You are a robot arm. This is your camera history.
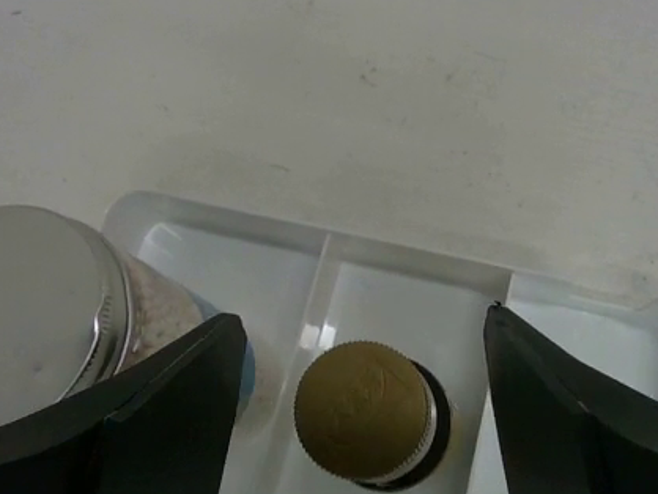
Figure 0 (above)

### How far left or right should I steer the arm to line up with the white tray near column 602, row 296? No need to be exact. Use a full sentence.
For the fingers to line up with the white tray near column 602, row 296, the hand should shift 10 centimeters right.

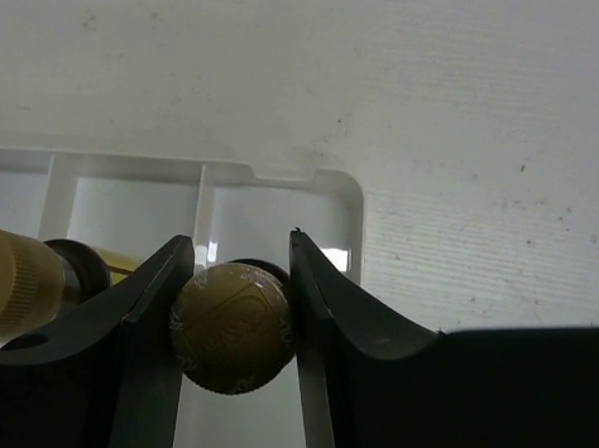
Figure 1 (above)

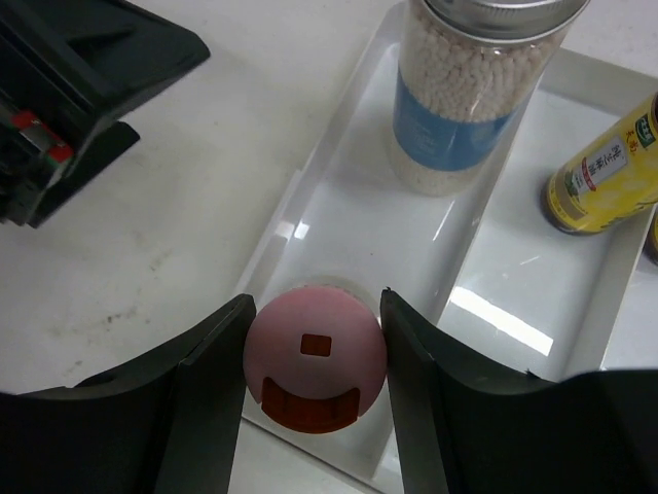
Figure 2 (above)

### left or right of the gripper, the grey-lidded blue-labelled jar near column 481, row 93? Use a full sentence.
Relative to the end effector, the grey-lidded blue-labelled jar near column 481, row 93 falls on the right.

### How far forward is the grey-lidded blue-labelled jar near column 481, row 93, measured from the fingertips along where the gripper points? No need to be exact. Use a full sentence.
The fingertips would draw even with the grey-lidded blue-labelled jar near column 481, row 93 after a forward move of 6 centimeters.

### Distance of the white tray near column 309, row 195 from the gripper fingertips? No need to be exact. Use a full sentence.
The Euclidean distance from the gripper fingertips to the white tray near column 309, row 195 is 12 centimeters.

